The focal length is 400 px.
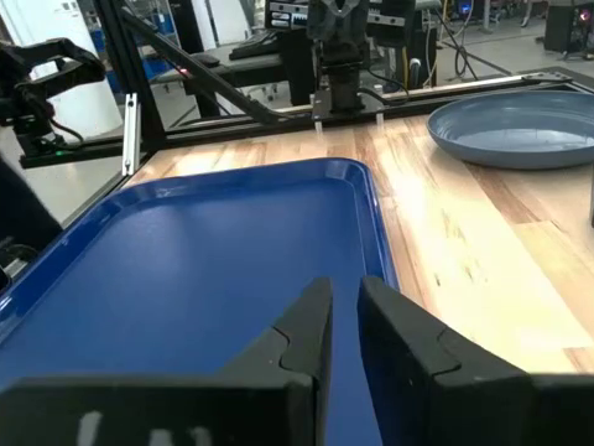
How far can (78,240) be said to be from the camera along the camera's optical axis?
470 mm

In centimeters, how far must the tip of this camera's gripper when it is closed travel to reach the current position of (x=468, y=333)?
19.4

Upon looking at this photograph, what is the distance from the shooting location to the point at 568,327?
0.252 metres

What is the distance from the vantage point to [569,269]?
11.67 inches

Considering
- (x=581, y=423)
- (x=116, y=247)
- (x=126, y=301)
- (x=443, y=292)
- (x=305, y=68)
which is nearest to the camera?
(x=581, y=423)

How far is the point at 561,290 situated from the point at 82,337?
0.376 meters

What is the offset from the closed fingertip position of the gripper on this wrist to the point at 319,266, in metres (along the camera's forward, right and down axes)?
(0.253, 0.008, 0.020)

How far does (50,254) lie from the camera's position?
427 mm

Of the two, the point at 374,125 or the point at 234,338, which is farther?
the point at 374,125

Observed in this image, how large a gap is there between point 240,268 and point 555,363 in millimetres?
259

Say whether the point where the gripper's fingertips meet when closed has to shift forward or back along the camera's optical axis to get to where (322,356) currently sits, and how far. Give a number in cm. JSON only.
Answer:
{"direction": "back", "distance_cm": 4.1}

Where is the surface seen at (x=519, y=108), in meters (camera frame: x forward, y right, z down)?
(0.574, 0.322, -0.166)

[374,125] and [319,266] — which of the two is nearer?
[319,266]

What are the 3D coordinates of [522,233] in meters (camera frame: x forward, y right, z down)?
(0.347, 0.198, 0.009)

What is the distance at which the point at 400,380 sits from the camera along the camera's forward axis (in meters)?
0.073

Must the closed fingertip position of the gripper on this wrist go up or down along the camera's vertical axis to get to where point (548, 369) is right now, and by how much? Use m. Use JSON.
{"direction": "down", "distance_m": 0.067}

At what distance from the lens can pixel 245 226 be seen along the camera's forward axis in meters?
0.458

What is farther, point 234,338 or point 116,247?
point 116,247

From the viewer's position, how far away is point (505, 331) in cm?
26.1

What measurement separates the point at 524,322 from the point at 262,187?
35.9 centimetres

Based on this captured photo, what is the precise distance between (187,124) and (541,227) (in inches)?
26.11

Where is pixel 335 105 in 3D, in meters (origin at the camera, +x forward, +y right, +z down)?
(0.704, 0.069, -0.205)

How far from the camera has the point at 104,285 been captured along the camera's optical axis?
1.318 ft

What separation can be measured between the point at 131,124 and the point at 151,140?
0.060 m

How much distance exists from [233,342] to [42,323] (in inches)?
7.66

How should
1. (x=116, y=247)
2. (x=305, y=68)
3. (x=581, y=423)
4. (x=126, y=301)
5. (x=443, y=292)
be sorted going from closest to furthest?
(x=581, y=423), (x=443, y=292), (x=126, y=301), (x=116, y=247), (x=305, y=68)

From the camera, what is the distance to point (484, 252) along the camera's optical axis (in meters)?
0.335
